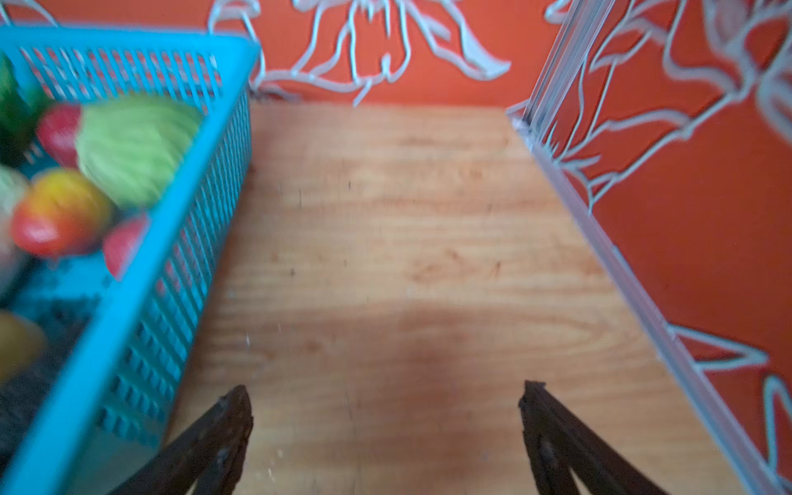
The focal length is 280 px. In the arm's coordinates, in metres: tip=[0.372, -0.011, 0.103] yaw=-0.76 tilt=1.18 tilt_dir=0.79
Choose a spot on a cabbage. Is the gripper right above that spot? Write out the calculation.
Cabbage: pixel (133, 141)
Going straight down, the gripper lands at: (376, 440)
Error right in the image ≈ -0.181 m
Error up in the image ≈ 0.160 m
Image right, in the arm's axes = (cos(yaw), sin(yaw)) = (cos(-0.76), sin(-0.76)) = (0.725, -0.689)
Image up, in the arm's axes = (-sin(yaw), cos(yaw)) = (0.689, 0.725)
Move = error right × image right + error up × image up = -0.181 × (0.725, -0.689) + 0.160 × (0.689, 0.725) = (-0.021, 0.241) m
Target = tip + move = (0.372, -0.011) + (-0.021, 0.241) = (0.351, 0.230) m
Length of the move = √((-0.021)² + 0.241²) = 0.242 m
Lined up (within 0.02 m)? 0.242 ≥ 0.02, so no
